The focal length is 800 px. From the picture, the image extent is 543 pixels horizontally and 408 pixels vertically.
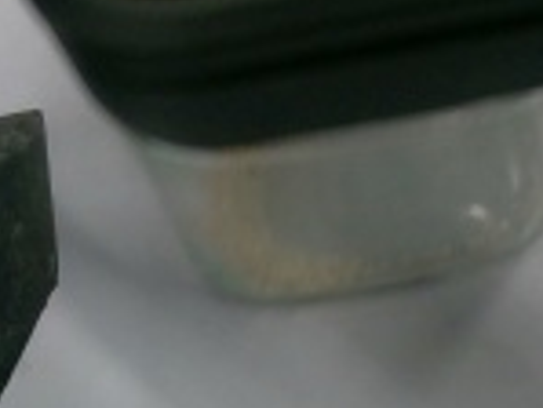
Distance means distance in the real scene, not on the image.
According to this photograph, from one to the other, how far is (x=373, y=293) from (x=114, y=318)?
1.84 inches

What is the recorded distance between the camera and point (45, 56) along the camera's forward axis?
0.170 m

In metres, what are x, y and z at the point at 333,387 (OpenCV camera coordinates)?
(0.011, 0.031, 0.139)

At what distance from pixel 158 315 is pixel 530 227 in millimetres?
68

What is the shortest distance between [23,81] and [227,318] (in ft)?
0.226

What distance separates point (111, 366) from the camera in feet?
0.472

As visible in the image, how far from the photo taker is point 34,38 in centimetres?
17.2

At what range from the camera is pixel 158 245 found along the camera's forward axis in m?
0.152

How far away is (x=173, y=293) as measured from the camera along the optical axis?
14.8cm

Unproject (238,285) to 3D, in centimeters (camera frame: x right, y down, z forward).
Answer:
(-0.6, 1.4, 14.4)

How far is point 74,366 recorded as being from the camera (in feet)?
0.474

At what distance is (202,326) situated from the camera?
145 millimetres

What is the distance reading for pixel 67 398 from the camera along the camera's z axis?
143 millimetres

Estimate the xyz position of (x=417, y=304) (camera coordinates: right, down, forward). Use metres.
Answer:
(0.026, 0.017, 0.143)

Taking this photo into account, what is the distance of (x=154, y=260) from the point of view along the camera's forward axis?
150mm
